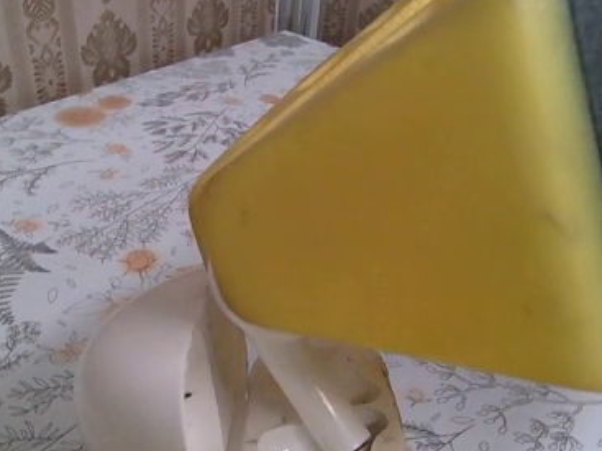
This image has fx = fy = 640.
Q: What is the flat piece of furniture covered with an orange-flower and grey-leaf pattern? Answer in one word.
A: Table
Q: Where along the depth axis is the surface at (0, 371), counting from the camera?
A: 0.307 m
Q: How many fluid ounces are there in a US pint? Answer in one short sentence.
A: There are 16 US fluid ounces in a US pint.
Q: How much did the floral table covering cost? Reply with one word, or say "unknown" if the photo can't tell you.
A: Unknown
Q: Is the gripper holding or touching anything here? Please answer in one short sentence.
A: I can't tell for sure, because the big yellow shape hides much of the view near the cream-coloured parts.
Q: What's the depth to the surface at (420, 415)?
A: 0.307 m
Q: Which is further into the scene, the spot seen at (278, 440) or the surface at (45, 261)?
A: the surface at (45, 261)
